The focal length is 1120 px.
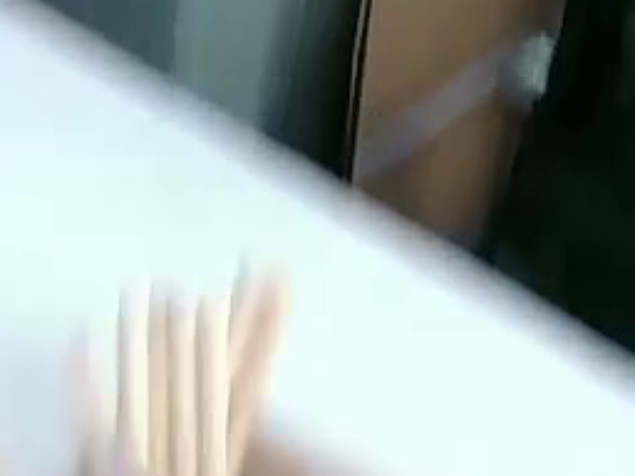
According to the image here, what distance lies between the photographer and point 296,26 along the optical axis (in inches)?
47.83

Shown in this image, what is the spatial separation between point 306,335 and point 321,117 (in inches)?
34.88

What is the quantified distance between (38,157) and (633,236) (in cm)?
40.8

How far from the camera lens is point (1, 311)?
44.4 cm

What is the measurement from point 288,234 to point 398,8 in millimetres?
727

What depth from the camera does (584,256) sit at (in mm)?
782

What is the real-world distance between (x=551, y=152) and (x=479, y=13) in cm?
59.0

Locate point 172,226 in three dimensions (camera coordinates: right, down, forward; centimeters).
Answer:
(-6.4, -0.5, 49.3)

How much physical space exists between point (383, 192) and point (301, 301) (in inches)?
33.81

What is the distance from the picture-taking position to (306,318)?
468 millimetres

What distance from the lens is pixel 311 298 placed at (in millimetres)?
476

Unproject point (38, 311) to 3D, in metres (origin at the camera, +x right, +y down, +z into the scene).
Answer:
(-0.114, 0.029, 0.447)

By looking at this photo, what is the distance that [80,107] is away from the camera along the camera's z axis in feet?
1.77

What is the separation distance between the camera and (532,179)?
790mm

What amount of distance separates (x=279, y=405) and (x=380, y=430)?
41 mm

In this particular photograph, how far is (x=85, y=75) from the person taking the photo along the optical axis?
0.56 metres

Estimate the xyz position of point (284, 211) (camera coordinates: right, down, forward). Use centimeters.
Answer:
(-1.5, -1.2, 51.1)

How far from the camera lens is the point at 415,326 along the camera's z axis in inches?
18.75
